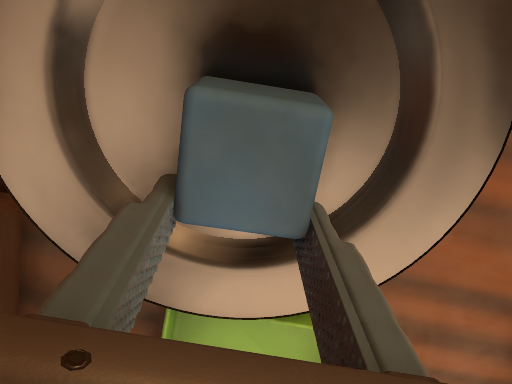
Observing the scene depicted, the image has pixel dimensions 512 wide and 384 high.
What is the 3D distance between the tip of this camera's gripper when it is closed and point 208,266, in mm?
47

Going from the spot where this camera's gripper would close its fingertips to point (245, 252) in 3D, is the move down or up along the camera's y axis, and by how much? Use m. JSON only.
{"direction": "down", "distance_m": 0.026}

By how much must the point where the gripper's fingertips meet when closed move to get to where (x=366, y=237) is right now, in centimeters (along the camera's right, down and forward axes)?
(6.9, 1.6, 1.5)

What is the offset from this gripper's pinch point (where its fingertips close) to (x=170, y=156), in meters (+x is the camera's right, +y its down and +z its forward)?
(-0.037, -0.028, 0.006)

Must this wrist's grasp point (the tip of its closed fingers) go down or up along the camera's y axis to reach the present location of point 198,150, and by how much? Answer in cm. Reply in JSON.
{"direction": "up", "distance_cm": 2.6}

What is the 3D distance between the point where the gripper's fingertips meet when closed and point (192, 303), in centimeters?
7.5

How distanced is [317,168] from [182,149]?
5.5cm

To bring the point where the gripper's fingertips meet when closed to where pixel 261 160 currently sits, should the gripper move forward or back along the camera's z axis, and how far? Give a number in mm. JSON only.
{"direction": "back", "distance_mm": 45}

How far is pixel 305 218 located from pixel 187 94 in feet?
0.231

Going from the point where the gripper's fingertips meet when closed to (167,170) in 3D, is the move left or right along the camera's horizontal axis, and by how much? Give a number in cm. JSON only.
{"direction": "left", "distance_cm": 3.9}

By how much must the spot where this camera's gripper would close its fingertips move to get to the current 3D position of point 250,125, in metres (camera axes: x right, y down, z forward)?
(0.006, -0.035, -0.050)

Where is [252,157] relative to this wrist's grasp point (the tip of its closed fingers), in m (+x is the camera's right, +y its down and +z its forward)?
(0.007, -0.023, -0.045)

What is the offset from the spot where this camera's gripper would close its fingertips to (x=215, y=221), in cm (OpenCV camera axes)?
(-0.9, 0.4, -3.5)

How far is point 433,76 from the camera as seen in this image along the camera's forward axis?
0.605 feet

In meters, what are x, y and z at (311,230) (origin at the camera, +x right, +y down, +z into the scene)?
(0.024, 0.017, 0.176)

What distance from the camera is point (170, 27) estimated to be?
0.185 meters

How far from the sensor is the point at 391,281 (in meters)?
0.301

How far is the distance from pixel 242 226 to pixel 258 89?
59mm

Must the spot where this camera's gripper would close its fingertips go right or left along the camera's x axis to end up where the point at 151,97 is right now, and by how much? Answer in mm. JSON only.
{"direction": "left", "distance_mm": 43}

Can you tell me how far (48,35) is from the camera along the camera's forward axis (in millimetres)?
178
